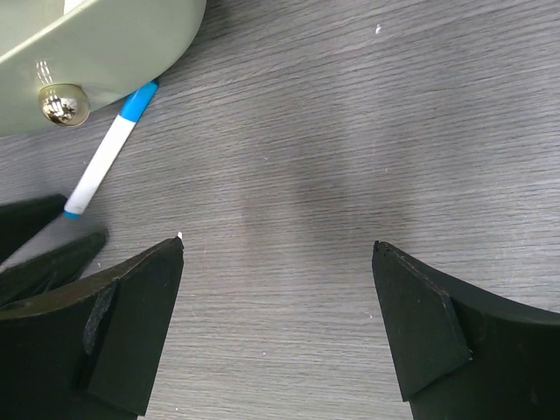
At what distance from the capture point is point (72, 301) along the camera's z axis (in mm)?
80

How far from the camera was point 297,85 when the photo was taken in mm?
194

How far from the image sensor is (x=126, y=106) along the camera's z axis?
8.70 inches

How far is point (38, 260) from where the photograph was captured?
21.0cm

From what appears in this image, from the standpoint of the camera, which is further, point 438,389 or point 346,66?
point 346,66

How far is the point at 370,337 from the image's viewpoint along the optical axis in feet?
0.653

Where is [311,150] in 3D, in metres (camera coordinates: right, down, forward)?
(0.017, -0.034, 0.196)

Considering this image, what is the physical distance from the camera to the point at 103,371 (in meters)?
0.087

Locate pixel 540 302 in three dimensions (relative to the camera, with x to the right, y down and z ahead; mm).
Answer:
(128, 46, 168)

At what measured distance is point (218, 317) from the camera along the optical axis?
0.763 feet

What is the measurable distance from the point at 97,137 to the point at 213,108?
0.098 meters

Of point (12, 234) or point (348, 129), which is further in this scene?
point (12, 234)

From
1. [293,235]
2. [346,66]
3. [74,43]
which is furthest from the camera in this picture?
[293,235]

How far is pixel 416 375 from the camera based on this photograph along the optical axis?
102 mm

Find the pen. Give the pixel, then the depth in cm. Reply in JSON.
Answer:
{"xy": [105, 162], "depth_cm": 24.0}

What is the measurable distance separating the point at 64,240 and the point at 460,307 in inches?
11.37

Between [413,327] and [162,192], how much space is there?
184 millimetres

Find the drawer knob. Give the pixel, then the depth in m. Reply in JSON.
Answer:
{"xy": [54, 104], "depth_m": 0.170}

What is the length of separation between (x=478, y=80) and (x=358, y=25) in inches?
2.62
